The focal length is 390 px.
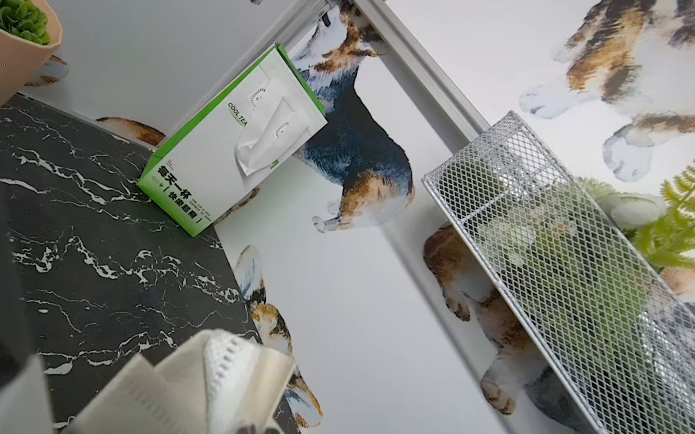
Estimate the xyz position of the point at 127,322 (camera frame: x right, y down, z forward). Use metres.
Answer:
(-0.237, 0.107, 0.373)

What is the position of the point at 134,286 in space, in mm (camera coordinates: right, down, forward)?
(-251, 77, 411)

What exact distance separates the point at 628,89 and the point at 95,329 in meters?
0.648

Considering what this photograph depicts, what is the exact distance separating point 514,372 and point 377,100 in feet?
1.310

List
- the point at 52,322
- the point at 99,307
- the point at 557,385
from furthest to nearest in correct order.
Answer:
1. the point at 557,385
2. the point at 99,307
3. the point at 52,322

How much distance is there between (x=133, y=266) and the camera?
426 millimetres

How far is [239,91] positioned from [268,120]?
2.06 inches

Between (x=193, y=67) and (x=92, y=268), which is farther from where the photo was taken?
(x=193, y=67)

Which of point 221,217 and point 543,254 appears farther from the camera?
point 221,217

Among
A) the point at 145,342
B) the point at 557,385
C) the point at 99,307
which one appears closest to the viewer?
the point at 99,307

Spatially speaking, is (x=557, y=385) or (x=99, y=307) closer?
(x=99, y=307)

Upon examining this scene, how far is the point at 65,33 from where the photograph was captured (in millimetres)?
463

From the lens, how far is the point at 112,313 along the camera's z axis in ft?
1.185

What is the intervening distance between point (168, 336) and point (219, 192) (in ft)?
0.699

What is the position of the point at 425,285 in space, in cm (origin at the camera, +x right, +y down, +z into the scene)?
(10.1, 9.0, 57.1)

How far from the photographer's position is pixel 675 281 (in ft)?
1.639

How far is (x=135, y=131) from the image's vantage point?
661 millimetres

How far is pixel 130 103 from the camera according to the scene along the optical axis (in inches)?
24.03

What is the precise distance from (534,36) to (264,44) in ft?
1.328

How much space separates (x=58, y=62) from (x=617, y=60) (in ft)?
2.389

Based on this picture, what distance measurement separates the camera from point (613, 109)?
542 mm

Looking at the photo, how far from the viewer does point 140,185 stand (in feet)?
1.682

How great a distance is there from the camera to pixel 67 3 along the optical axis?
442 mm
